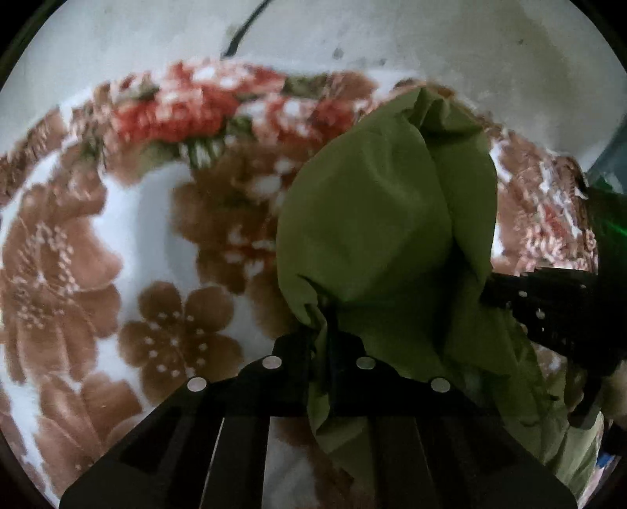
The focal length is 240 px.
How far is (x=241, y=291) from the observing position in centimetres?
14.9

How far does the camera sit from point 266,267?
0.517 feet

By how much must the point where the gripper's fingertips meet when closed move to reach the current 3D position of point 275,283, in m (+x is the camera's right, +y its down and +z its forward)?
(-0.028, -0.019, 0.026)

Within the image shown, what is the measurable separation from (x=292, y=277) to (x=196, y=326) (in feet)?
0.235

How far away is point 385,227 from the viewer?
0.101m

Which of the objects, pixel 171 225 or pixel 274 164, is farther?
pixel 274 164

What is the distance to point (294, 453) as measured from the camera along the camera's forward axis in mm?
110

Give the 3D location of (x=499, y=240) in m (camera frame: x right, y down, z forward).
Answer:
(0.235, -0.025, 0.246)

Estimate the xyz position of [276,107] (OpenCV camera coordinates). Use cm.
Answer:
(-4.2, -15.2, 20.4)

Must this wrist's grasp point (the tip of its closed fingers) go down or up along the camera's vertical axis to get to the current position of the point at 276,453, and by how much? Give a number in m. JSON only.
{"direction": "down", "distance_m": 0.081}

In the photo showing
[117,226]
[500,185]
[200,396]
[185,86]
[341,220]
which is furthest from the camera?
[500,185]

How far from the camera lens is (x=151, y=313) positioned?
125 mm

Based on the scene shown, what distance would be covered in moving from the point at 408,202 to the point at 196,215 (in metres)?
0.133

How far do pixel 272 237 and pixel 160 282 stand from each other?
84 millimetres

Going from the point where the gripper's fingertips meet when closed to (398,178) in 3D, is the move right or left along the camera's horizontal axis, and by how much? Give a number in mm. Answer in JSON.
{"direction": "right", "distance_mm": 36}

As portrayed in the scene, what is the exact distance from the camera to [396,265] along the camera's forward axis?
0.109m

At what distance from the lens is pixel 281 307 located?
0.153m

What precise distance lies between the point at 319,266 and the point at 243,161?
4.64 inches

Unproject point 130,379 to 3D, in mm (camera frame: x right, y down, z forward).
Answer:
(-118, 76, 104)

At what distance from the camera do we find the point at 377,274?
10.8 centimetres

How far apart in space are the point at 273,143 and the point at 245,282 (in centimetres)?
12.2

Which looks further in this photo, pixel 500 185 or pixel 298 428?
pixel 500 185

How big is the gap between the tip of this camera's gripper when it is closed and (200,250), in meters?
0.088

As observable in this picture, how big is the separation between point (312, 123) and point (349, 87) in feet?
0.297

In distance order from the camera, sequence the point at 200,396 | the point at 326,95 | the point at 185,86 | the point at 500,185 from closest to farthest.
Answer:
the point at 200,396
the point at 185,86
the point at 326,95
the point at 500,185

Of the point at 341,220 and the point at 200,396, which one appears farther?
the point at 341,220

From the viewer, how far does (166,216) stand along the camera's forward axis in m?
0.142
